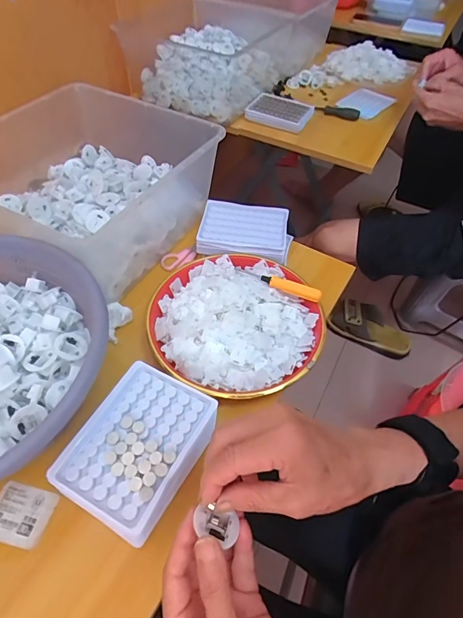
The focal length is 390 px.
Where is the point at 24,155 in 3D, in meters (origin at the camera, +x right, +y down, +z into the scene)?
(-0.353, -0.262, 0.656)

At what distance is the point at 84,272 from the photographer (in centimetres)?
41.8

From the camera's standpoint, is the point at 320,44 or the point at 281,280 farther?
the point at 320,44

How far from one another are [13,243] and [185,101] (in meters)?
0.547

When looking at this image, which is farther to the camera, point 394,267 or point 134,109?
point 394,267

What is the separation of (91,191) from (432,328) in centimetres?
95.6

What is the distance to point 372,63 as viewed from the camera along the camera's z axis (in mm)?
955

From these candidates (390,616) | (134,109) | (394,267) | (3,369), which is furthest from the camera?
(394,267)

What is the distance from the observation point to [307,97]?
3.029 ft

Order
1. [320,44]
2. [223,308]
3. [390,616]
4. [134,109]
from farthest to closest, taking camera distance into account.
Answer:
[320,44] > [134,109] > [223,308] > [390,616]

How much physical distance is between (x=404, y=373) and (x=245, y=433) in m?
0.898

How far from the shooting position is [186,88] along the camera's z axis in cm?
82.7

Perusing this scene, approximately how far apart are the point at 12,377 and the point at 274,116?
0.715 m

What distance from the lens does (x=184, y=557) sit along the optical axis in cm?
25.6

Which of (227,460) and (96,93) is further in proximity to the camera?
(96,93)

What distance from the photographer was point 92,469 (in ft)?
1.094

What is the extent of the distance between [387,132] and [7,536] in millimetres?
910

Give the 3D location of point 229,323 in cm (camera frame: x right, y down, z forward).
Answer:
(-0.3, 1.8, 46.0)

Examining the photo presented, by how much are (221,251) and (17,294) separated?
0.883 ft

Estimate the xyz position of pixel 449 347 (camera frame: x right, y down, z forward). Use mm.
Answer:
(581, 101, 1027)

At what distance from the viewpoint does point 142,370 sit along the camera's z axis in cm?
39.4

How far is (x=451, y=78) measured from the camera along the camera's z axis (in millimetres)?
779

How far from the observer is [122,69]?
2.699 feet
